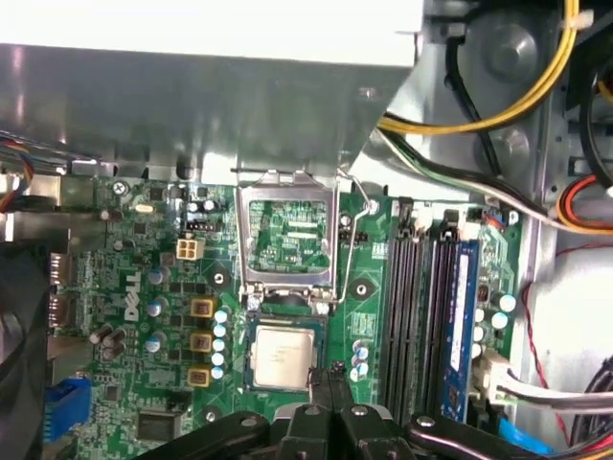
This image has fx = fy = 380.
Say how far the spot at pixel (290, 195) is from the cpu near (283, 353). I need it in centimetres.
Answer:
around 8.2 cm
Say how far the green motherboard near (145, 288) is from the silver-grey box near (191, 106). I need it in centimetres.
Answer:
around 14.2 cm
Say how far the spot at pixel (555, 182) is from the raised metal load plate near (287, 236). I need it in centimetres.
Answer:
around 14.5 cm
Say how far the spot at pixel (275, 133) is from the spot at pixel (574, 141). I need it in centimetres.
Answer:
around 17.5 cm
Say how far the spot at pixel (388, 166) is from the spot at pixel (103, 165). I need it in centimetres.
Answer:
around 15.6 cm
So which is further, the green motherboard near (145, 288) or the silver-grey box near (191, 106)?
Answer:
the green motherboard
